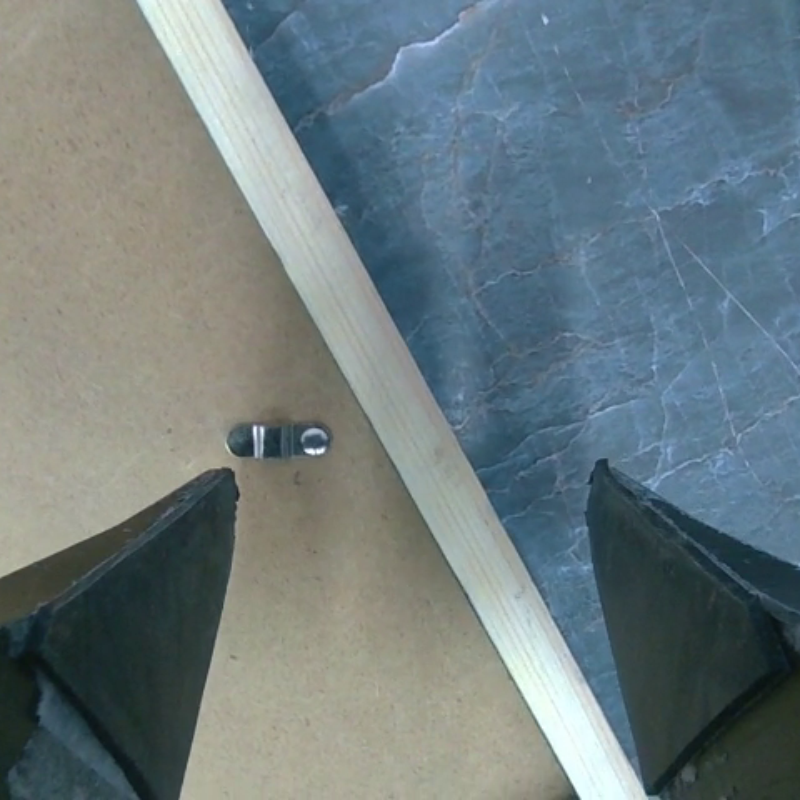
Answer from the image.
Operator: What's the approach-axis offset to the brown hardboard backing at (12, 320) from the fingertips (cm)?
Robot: 3.5
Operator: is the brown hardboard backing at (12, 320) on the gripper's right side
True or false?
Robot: False
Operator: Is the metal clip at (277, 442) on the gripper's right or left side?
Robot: left
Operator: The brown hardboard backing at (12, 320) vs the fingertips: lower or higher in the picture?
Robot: Higher
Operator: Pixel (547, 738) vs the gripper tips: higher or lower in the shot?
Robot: Lower
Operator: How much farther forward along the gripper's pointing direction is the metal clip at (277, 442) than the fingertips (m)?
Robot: 0.017
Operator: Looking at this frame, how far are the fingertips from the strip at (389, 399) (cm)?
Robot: 2.1
